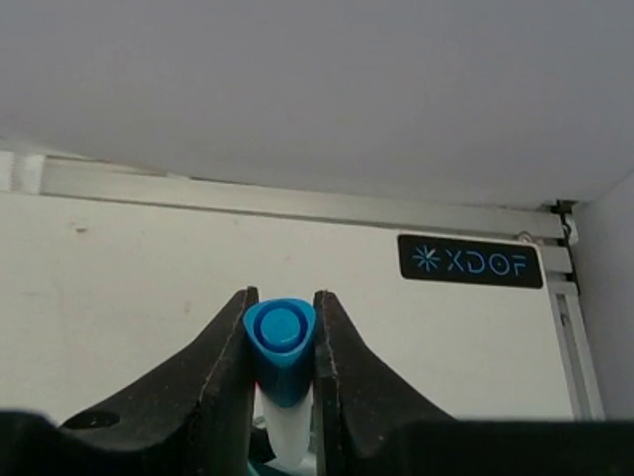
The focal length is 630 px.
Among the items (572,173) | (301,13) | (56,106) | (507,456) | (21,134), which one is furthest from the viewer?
(572,173)

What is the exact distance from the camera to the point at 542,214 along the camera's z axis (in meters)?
0.509

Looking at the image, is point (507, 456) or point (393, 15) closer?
point (507, 456)

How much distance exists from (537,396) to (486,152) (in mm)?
169

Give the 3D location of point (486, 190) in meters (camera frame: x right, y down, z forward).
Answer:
(0.130, -0.036, 0.480)

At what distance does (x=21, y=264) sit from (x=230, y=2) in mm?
193

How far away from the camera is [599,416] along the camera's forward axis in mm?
443

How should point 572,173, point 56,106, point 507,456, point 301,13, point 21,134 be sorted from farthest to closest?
point 572,173 > point 21,134 > point 56,106 > point 301,13 > point 507,456

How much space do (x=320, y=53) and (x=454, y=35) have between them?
7.3 cm

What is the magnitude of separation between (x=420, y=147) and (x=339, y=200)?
2.88 inches

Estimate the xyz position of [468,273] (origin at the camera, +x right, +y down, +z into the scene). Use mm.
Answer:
(107, 25, 444)

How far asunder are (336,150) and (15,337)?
0.230 metres

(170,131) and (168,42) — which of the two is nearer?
(168,42)

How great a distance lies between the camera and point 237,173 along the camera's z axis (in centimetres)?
44.5

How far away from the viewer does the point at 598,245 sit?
1.614 ft

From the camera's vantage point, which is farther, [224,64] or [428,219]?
[428,219]

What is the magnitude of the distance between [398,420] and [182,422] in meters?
0.026

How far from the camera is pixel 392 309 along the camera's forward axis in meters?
0.416

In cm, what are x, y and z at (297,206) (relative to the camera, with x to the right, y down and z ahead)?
(-1.4, -2.2, 44.8)

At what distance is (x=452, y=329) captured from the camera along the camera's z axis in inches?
16.58

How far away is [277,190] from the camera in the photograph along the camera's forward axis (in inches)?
17.90

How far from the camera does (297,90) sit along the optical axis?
14.69 inches

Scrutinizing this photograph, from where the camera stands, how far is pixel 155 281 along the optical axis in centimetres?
38.1
